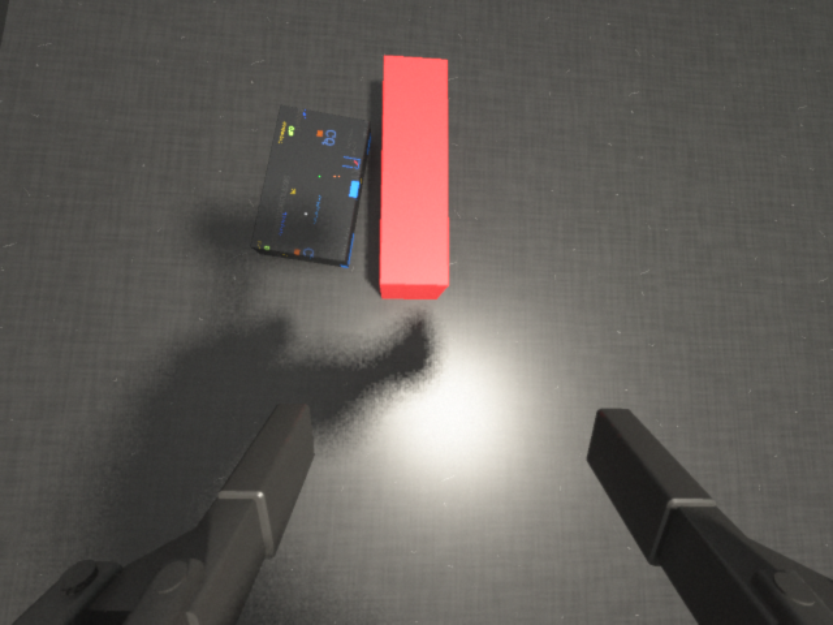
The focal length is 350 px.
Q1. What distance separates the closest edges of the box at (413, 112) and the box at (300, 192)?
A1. 1.3 cm

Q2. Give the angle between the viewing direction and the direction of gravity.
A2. 8 degrees

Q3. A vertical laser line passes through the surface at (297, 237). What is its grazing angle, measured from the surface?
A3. 90 degrees

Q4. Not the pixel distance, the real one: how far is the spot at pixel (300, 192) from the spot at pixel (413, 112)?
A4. 11.2 cm

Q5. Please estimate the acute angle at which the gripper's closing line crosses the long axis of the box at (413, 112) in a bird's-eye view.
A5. 90 degrees

